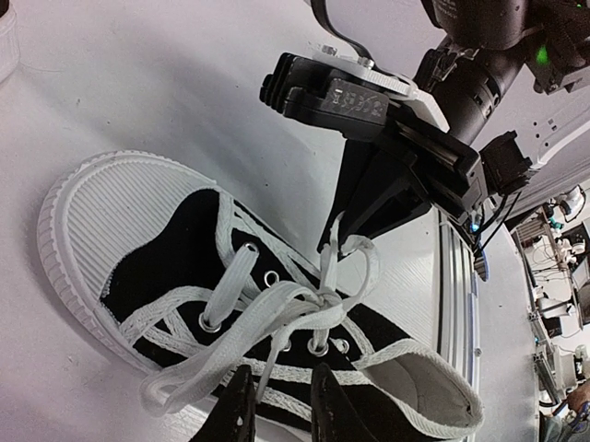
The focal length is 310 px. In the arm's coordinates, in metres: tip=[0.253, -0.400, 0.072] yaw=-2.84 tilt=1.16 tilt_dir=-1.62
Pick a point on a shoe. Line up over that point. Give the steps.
Shoe: at (171, 272)
Spot straight below the gripper: (267, 376)
Error right in the picture ~ -0.036 m
Error up in the picture ~ 0.035 m
Picture right, in the arm's axes = (cos(yaw), sin(yaw)) = (cos(-2.84), sin(-2.84)) = (-0.955, -0.297)
Picture up, in the arm's axes = (-sin(yaw), cos(yaw)) = (0.297, -0.955)
Move = error right * picture right + error up * picture up = -0.036 * (-0.955, -0.297) + 0.035 * (0.297, -0.955) = (0.045, -0.023) m
Goal = tip + move = (0.253, -0.400) + (0.045, -0.023) = (0.298, -0.423) m
Length of the move = sqrt(0.045**2 + (-0.023)**2) = 0.051 m
Lined up already (within 0.02 m)? 0.051 >= 0.02, so no
